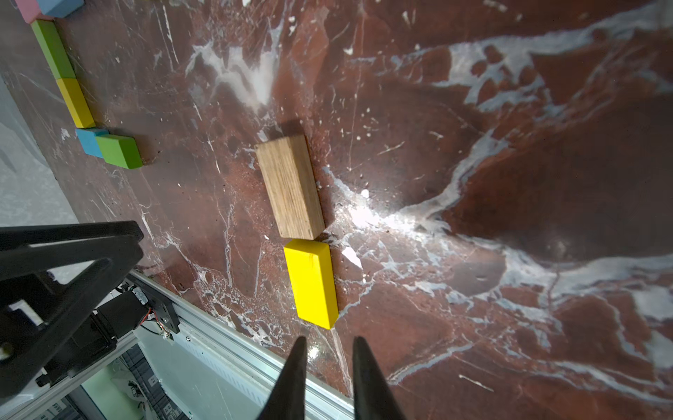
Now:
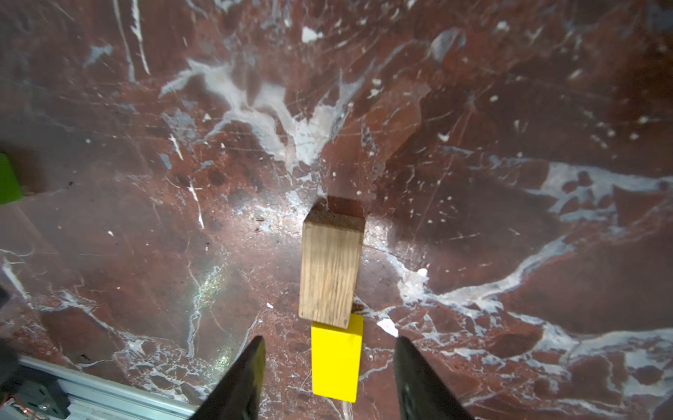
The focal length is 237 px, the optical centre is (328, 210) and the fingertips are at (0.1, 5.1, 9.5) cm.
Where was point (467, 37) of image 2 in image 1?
out of view
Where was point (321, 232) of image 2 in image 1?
[266, 148]
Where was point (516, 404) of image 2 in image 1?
[502, 363]
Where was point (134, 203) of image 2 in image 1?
[185, 159]
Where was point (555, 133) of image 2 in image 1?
[444, 11]
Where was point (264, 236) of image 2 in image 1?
[252, 173]
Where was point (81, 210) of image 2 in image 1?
[165, 170]
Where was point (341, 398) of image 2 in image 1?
[322, 325]
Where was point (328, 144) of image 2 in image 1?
[273, 83]
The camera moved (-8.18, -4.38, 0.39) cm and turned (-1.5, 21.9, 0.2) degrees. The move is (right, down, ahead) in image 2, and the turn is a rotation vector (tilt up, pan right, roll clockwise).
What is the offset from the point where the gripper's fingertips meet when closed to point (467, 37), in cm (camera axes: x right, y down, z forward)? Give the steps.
Match in image 1: out of view, so can't triangulate
Depth: about 8.7 cm
Right of the camera: about 5.1 cm
Down from the camera: about -5.9 cm
From the fingertips = (right, down, depth) - fingertips = (5.1, -5.9, 8.7) - (0.1, 5.1, 9.5) = (5.0, -11.0, -0.8) cm
Would closing now pinch that exact spot? no
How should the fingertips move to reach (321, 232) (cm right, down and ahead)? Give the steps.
Match in image 1: (266, 148)
Lens distortion: small
Without the rotation = (266, 148) rotated by (1.5, -21.9, -0.2) degrees = (151, 128)
Parallax in x = 151 - 321 = -170 px
Pixels from centre = 151 - 328 = -177 px
Depth = (focal length * move right - pixels from centre * move ahead) / parallax = (237 * (-8.18) - (-177) * 0.39) / (-170) = (-1938.66 - (-69.03)) / (-170) = -1869.63 / (-170) = 11.0 cm
Right of the camera = (x - centre x) * depth / focal length = (321 - 328) * 11.0 / 237 = -0.3 cm
Down from the camera = (y - centre y) * depth / focal length = (232 - 210) * 11.0 / 237 = 1.0 cm
From the fingertips = (right, down, depth) - fingertips = (-0.3, 1.0, 11.0) - (0.1, 5.1, 9.5) = (-0.4, -4.1, 1.5) cm
Would closing now pinch that exact spot? no
